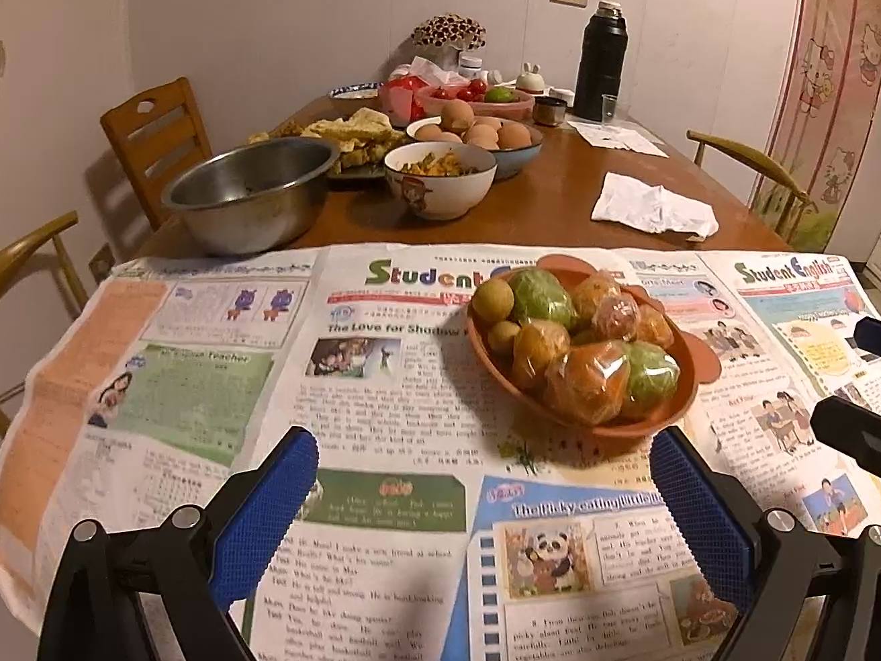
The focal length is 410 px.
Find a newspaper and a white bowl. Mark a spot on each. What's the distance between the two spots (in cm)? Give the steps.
Newspaper: pixel (480, 565), depth ≈ 16.4 cm
White bowl: pixel (439, 199), depth ≈ 37.0 cm
Offset across the image ≈ 22.6 cm
Depth offset = 37.0 - 16.4 = 20.6 cm
Straight-line distance = √(offset across the image² + depth offset²) = √(22.6² + 20.6²) = 30.6 cm
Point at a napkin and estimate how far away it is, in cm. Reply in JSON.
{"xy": [629, 201], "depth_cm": 48.3}
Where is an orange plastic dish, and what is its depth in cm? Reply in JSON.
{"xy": [700, 365], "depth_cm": 23.4}
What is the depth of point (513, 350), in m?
0.230
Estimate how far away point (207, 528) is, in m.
0.061
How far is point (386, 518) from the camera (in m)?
0.179
